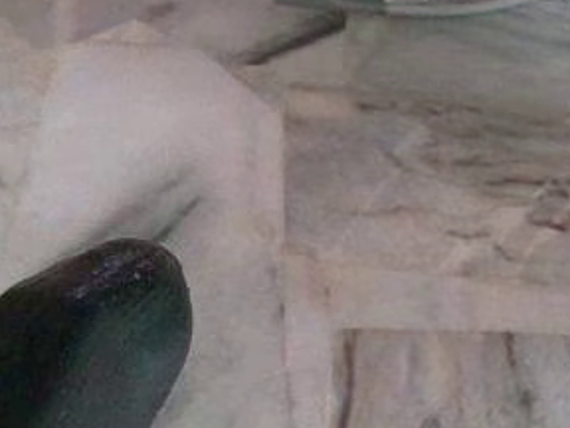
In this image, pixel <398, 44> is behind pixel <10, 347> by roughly 116.2 centimetres.
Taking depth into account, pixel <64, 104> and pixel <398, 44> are 49.2 centimetres apart.
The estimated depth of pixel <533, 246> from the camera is 99.8 centimetres.
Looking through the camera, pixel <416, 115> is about 113.6 centimetres away.
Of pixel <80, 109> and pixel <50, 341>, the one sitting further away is pixel <80, 109>.
